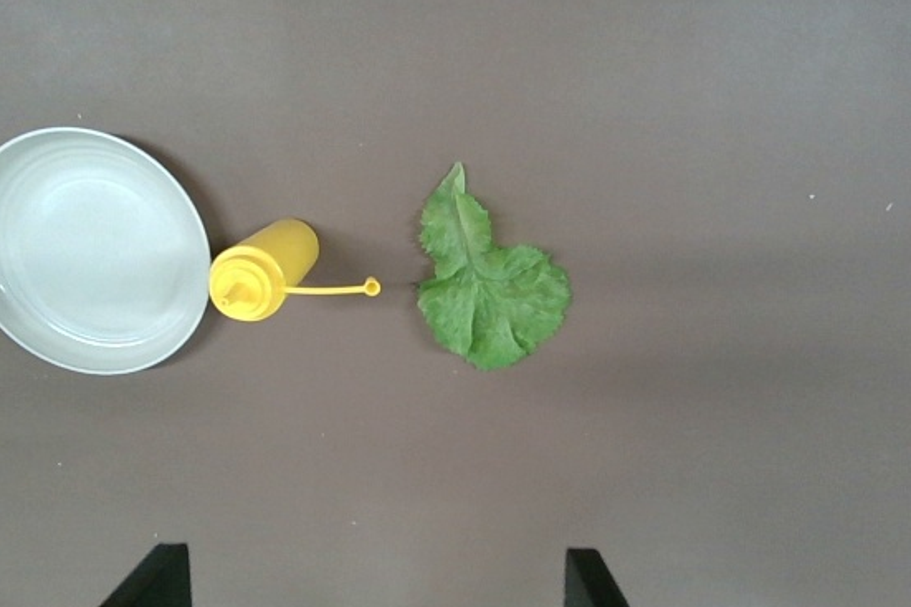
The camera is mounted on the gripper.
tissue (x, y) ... Not in frame.
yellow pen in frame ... No.
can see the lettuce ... Yes.
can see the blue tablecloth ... No.
